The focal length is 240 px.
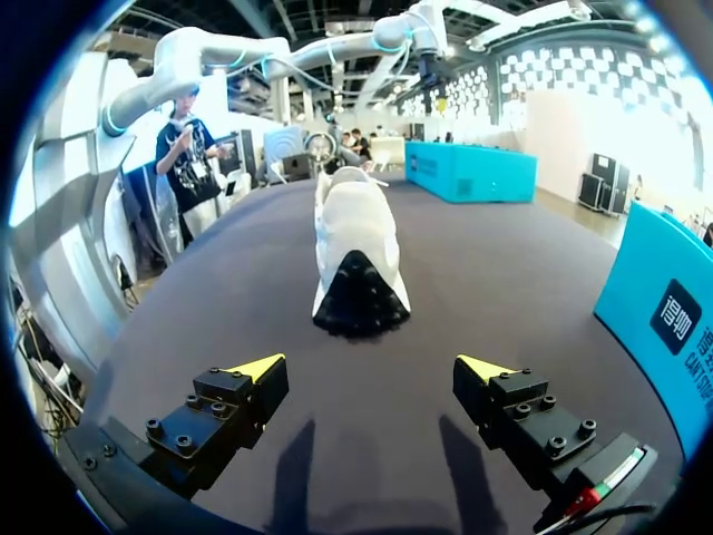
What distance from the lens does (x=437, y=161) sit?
0.537 metres

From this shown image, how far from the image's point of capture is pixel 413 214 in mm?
463

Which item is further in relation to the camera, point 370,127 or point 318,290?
point 370,127

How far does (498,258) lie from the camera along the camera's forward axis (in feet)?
0.982

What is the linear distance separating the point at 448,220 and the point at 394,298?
0.295m

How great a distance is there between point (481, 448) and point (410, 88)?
847.4 cm

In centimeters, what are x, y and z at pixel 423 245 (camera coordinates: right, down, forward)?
(7.7, -4.2, 34.1)

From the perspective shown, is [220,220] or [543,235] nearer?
[543,235]

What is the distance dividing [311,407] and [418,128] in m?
7.716

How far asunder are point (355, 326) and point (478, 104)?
725.5 centimetres

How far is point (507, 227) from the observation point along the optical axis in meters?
0.393

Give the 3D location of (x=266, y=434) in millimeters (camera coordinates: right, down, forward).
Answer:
(-72, 110, 122)

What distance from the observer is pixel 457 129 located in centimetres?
583.9

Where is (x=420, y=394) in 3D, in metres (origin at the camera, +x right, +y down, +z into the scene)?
(0.035, 0.085, 0.149)

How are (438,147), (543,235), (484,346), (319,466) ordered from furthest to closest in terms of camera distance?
(438,147) > (543,235) > (484,346) > (319,466)

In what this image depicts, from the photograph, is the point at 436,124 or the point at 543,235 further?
the point at 436,124

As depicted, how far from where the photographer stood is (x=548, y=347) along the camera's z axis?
0.535ft

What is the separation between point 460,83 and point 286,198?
764.1 cm

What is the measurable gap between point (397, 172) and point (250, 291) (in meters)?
0.874

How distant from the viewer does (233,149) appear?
12.309ft

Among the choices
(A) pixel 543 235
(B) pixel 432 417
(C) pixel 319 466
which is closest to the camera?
(C) pixel 319 466

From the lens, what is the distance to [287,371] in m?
0.170

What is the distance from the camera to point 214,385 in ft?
0.208
